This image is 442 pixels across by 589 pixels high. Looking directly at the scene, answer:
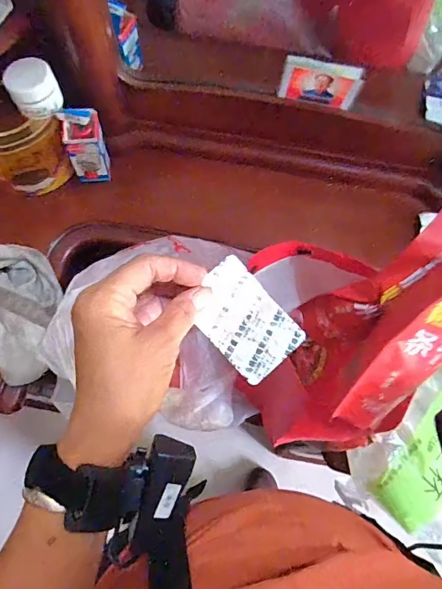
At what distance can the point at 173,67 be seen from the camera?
0.708 metres

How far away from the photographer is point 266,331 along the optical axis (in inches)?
13.06

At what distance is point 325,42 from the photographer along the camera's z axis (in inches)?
26.43

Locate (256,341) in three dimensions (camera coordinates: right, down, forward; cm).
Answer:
(2.8, 3.7, 33.1)

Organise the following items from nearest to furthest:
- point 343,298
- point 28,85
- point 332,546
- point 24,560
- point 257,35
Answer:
point 24,560 < point 332,546 < point 343,298 < point 28,85 < point 257,35

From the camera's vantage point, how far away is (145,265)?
0.287 meters

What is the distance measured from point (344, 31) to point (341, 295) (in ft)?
1.608

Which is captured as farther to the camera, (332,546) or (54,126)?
(54,126)

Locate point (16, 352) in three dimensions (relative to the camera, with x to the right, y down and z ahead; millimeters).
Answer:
(-236, 67, 493)

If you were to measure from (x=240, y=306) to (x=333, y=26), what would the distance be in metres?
0.546

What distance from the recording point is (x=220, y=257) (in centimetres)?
52.3

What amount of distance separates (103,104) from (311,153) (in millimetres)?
292

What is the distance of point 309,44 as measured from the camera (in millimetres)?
680

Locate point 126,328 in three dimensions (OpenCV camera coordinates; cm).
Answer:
(-5.8, 2.1, 26.4)

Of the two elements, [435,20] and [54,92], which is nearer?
[54,92]

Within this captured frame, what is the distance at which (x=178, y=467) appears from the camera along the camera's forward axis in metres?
0.291

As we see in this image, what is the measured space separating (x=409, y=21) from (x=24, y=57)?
0.544 meters

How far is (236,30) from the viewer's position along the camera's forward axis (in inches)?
25.60

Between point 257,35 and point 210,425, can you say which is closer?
point 210,425

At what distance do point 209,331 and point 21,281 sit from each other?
325 mm

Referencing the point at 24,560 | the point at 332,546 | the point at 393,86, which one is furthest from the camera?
the point at 393,86

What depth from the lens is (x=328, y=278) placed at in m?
0.555

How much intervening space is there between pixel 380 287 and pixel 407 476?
0.311 m
